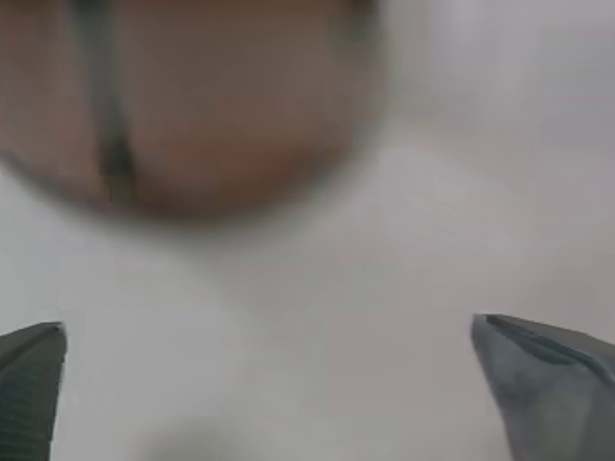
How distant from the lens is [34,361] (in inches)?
3.16

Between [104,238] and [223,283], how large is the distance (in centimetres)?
2.9

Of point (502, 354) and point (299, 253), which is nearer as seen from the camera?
point (502, 354)

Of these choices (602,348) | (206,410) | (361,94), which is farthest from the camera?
(361,94)

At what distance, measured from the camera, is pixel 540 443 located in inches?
3.34

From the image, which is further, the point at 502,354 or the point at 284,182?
the point at 284,182

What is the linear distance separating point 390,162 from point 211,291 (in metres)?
0.055

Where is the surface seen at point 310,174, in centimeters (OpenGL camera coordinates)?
(0.0, 1.3, -15.8)

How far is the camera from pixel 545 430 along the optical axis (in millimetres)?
84

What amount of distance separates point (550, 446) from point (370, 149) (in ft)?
0.313

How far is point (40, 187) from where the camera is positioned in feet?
0.479

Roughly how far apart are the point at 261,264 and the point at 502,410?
0.216 ft

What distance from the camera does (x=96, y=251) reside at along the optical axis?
14.1 cm

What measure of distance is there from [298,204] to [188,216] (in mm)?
26

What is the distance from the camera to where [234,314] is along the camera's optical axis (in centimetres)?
14.0

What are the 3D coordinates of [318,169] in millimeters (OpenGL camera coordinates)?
(2, 14, -159)

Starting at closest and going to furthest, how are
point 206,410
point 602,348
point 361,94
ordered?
point 602,348 < point 206,410 < point 361,94

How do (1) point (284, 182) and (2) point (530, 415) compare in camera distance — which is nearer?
(2) point (530, 415)

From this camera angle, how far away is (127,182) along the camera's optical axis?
146 mm

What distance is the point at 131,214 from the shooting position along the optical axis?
0.146m

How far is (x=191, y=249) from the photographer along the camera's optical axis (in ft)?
0.477

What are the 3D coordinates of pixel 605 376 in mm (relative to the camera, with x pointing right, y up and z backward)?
(31, -16, -74)

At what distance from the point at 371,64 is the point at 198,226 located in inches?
2.51
